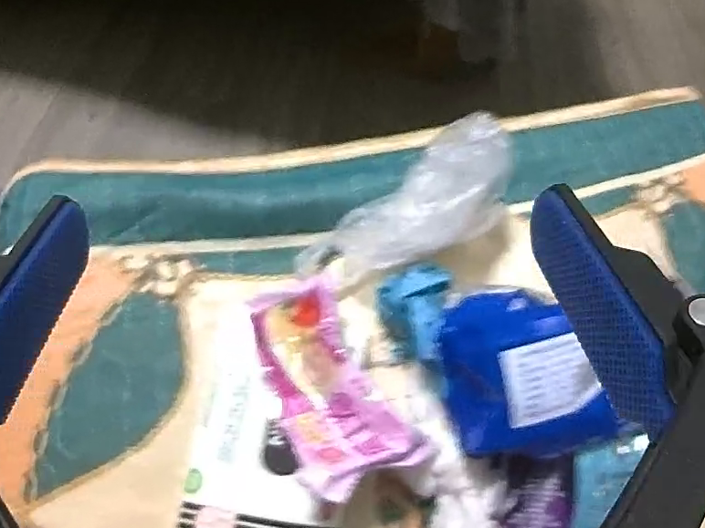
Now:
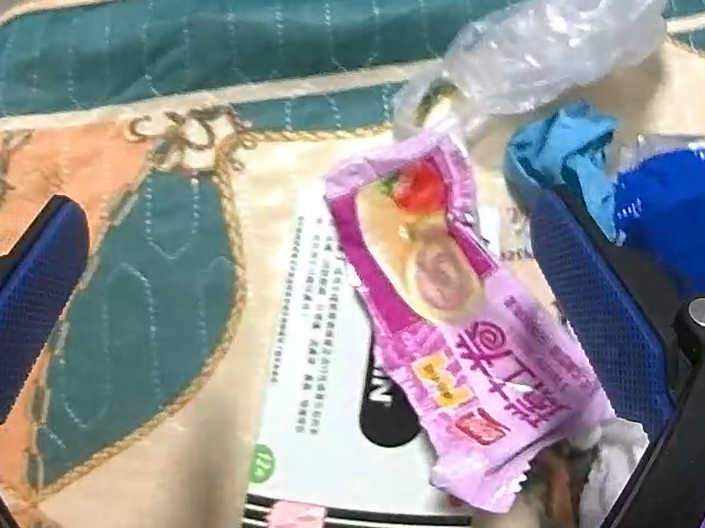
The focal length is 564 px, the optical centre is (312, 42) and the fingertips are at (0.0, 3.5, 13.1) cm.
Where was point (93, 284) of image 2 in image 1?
[86, 363]
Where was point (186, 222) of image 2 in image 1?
[154, 327]
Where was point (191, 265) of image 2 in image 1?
[155, 355]
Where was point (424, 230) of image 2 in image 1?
[306, 337]
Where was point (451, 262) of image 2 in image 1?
[320, 356]
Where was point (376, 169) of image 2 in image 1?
[281, 298]
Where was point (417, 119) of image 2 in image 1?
[317, 269]
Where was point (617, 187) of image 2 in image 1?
[441, 317]
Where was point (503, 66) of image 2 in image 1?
[371, 238]
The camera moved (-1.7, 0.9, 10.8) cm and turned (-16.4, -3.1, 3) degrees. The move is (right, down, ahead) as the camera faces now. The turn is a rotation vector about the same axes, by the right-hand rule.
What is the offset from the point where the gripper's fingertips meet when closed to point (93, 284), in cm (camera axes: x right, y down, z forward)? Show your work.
Match in image 1: (86, 363)
Lens distortion: too large to triangulate
Depth ≈ 18.6 cm
Right of the camera ≈ -8.2 cm
Down from the camera ≈ 9.1 cm
Offset = (right, down, depth) − fingertips = (-8.2, 9.1, 18.6) − (0.0, 3.5, 13.1) = (-8.2, 5.6, 5.5) cm
Would the fingertips close on that exact spot? no
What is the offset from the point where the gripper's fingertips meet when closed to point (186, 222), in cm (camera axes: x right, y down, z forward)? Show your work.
Match in image 1: (154, 327)
Lens distortion: too large to triangulate
Depth ≈ 19.8 cm
Right of the camera ≈ -4.7 cm
Down from the camera ≈ 6.7 cm
Offset = (right, down, depth) − fingertips = (-4.7, 6.7, 19.8) − (0.0, 3.5, 13.1) = (-4.7, 3.2, 6.7) cm
Would the fingertips close on that exact spot? no
